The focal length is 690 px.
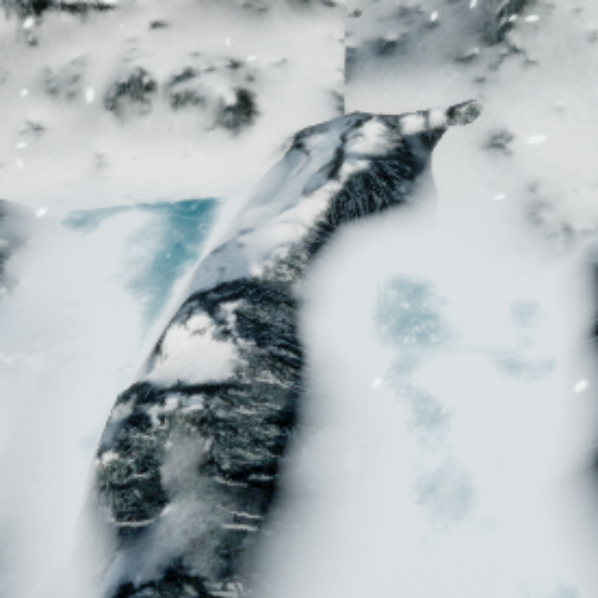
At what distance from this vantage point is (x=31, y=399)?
4.59 meters

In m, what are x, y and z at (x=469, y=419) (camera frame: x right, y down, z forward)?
(0.98, 0.67, 4.00)

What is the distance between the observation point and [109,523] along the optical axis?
3.77 m

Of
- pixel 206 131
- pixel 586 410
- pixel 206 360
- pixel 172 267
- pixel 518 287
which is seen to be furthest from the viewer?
pixel 206 131

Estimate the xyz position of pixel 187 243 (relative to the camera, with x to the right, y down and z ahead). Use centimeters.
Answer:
(-82, -46, 564)

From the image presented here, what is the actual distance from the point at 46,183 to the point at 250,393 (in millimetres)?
3168

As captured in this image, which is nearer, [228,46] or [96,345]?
[96,345]

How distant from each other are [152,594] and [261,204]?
276cm

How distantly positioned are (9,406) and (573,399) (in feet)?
10.6

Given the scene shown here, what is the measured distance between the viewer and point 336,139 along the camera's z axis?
548cm

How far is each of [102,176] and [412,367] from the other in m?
3.17

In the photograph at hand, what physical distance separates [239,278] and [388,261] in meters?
1.05

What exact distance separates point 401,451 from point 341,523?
0.50 m

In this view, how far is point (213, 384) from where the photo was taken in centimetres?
393

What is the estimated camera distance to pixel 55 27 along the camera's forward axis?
6.66 m

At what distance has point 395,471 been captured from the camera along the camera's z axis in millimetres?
3828

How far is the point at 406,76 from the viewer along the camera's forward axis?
5986mm

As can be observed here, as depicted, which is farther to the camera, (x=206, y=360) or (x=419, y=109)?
(x=419, y=109)

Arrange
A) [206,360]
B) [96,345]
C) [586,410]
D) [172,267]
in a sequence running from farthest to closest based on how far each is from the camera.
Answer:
[172,267] → [96,345] → [206,360] → [586,410]

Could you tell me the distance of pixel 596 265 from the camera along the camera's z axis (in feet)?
13.8

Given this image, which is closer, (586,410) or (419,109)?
(586,410)

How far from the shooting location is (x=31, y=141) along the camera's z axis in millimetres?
6278

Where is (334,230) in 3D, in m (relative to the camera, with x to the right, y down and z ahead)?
(0.27, -0.50, 4.94)
